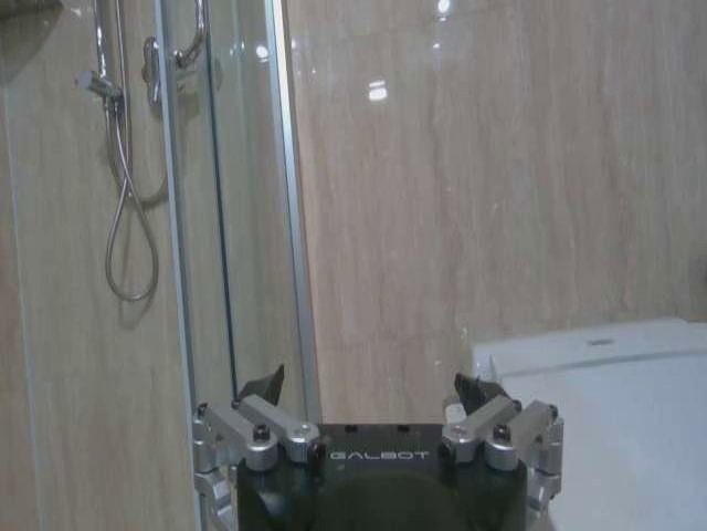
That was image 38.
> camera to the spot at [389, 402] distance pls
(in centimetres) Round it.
Roughly 86 cm.
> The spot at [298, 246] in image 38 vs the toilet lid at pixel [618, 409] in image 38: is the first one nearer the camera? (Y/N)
N.
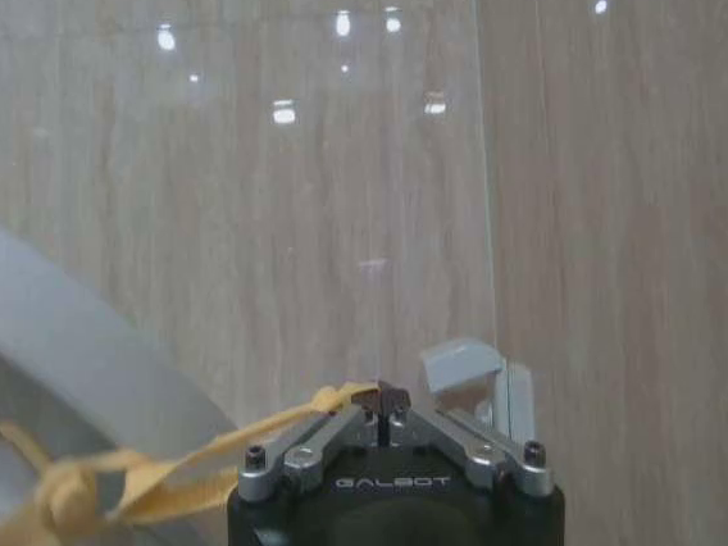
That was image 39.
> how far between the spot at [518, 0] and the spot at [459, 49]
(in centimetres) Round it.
Roughly 15 cm.
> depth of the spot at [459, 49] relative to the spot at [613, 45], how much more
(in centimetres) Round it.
Roughly 36 cm.
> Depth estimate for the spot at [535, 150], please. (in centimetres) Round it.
Roughly 55 cm.
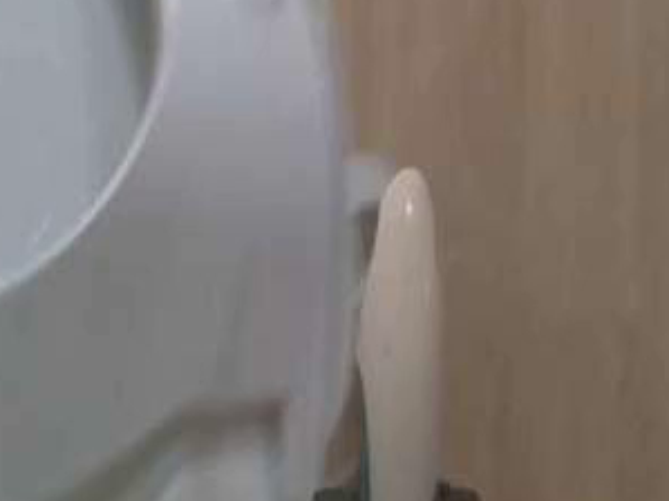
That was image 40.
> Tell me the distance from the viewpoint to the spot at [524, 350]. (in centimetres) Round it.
Roughly 62 cm.
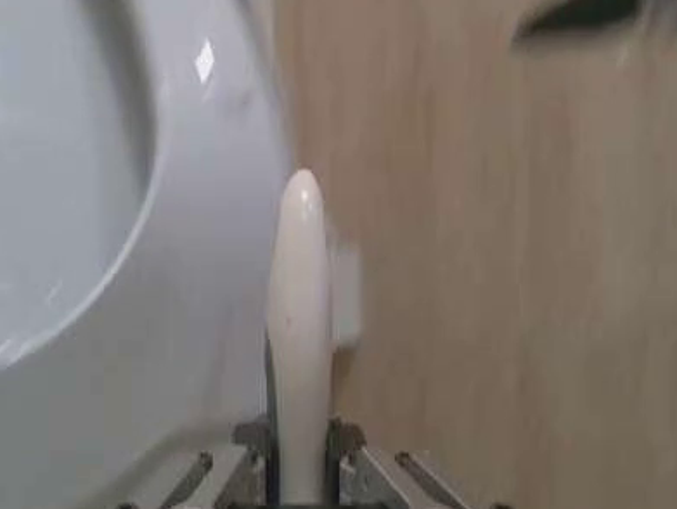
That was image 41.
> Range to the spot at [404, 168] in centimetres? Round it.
Roughly 67 cm.
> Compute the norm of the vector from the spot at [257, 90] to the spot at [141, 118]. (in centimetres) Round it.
Roughly 7 cm.
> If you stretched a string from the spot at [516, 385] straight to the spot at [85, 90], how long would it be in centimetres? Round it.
Roughly 43 cm.
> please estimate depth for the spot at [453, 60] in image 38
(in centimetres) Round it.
Roughly 91 cm.
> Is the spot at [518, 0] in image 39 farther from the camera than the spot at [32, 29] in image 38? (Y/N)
N.
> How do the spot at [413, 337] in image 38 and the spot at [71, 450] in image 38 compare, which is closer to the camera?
The spot at [413, 337] in image 38.
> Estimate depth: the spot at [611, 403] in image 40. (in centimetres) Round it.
Roughly 55 cm.
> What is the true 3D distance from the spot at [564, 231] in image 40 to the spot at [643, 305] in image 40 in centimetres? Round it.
Roughly 8 cm.
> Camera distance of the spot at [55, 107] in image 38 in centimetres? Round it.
Roughly 105 cm.
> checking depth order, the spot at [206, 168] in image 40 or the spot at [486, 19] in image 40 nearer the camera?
The spot at [206, 168] in image 40.
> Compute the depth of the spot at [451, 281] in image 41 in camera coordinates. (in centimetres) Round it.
Roughly 62 cm.
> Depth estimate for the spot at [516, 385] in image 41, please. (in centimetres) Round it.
Roughly 56 cm.
